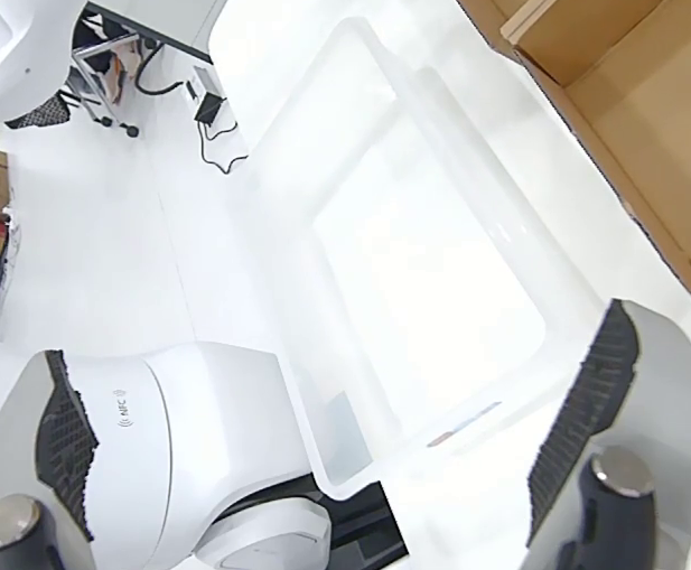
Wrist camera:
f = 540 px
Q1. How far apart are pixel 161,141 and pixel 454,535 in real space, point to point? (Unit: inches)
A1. 99.3 inches.

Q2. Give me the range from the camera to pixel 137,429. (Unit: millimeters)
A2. 464 millimeters.

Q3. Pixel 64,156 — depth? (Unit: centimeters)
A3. 368.3 centimeters.

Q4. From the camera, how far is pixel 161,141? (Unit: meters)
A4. 2.558 meters.

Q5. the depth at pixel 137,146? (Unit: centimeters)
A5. 278.1 centimeters.

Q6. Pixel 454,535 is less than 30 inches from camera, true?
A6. Yes.

